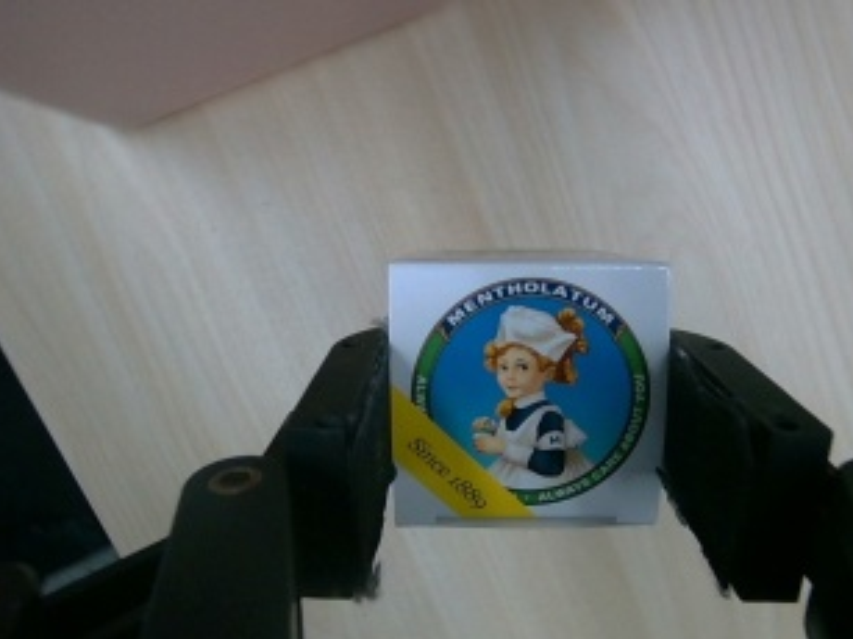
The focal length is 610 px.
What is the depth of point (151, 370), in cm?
23.6
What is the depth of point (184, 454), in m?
0.242
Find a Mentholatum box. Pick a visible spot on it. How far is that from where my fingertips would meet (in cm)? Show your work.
Where the fingertips would meet: at (519, 368), depth ≈ 11.2 cm
Mentholatum box: at (526, 332), depth ≈ 8.9 cm
Ahead = object depth - fingertip depth = 8.9 - 11.2 = -2.3 cm
Right of the fingertips ≈ -0.1 cm
Down from the fingertips ≈ -0.7 cm
Distance = √(ahead² + right² + down²) = √((-2.3)² + (-0.1)² + (-0.7)²) = 2.4 cm
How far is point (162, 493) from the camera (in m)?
0.244
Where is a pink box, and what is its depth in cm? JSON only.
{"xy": [118, 62], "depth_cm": 16.7}
